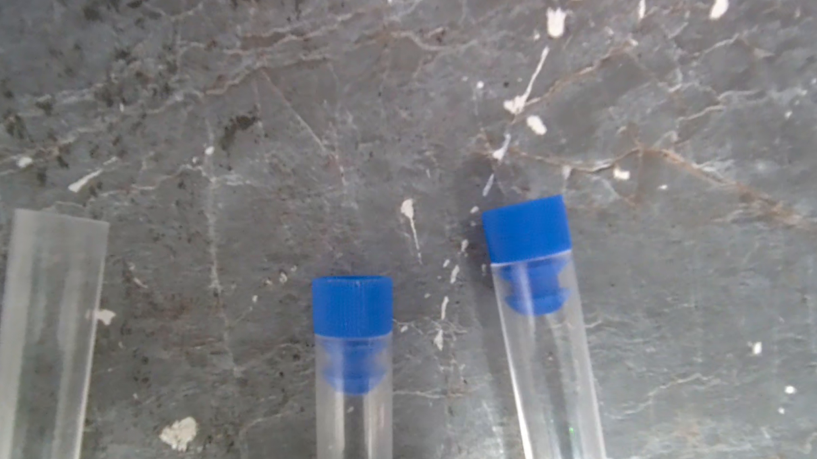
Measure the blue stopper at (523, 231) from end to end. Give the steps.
Actual size ~ 1.5 cm
Endpoints: (486, 239), (568, 222)
Size in pixels = sqrt((568 - 486)**2 + (239 - 222)**2) = 84 px
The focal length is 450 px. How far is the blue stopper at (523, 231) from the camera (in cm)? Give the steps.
Distance from the camera = focal length * actual size / size in pixels = 450 * 1.5 / 84 = 8.0 cm
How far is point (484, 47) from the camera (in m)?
0.096
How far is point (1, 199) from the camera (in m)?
0.092
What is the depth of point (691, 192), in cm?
9.9
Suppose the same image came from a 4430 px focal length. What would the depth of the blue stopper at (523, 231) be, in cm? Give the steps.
Distance from the camera = focal length * actual size / size in pixels = 4430 * 1.5 / 84 = 79.1 cm
